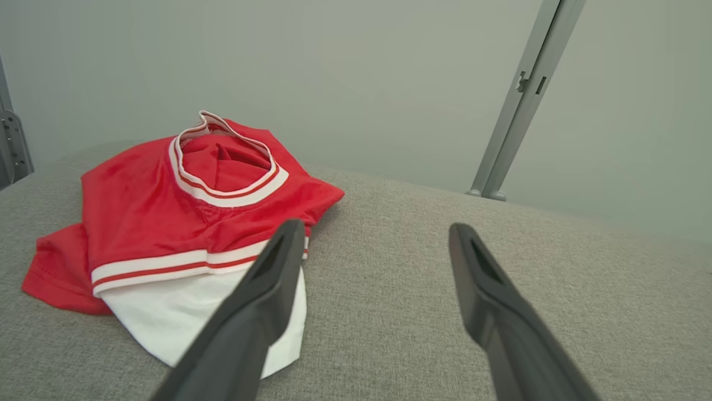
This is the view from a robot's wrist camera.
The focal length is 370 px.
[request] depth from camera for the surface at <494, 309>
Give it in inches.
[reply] It's 3.1 in away.
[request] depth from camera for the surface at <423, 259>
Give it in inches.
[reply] It's 11.8 in away.
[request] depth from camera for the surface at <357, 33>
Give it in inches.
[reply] It's 22.8 in away.
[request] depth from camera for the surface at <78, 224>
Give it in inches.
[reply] It's 9.5 in away.
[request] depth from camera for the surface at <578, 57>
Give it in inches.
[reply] It's 24.5 in away.
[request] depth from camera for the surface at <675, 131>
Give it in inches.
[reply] It's 26.5 in away.
